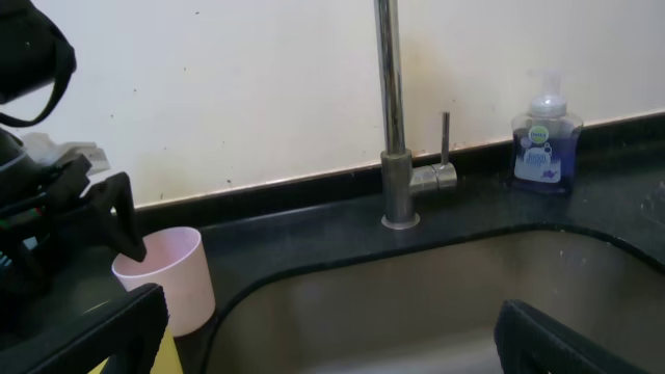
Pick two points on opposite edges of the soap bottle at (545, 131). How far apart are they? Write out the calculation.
True size ≈ 17.8 cm
Opposite edges: (536, 192), (555, 72)
Size in the image = √((555 - 536)² + (192 - 72)²) = 121 px
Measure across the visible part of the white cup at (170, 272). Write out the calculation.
True size ≈ 10.3 cm
Opposite edges: (145, 236), (204, 323)
Size in the image = √((204 - 145)² + (323 - 236)²) = 105 px
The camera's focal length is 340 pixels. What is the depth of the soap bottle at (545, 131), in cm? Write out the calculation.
Distance = focal length × true size / size in the image = 340 × 17.8 / 121 = 50.0 cm
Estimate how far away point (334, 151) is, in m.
0.52
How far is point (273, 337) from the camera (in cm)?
37.4
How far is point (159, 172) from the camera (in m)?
0.51
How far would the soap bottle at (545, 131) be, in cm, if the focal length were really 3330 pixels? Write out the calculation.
Distance = focal length × true size / size in the image = 3330 × 17.8 / 121 = 489.9 cm
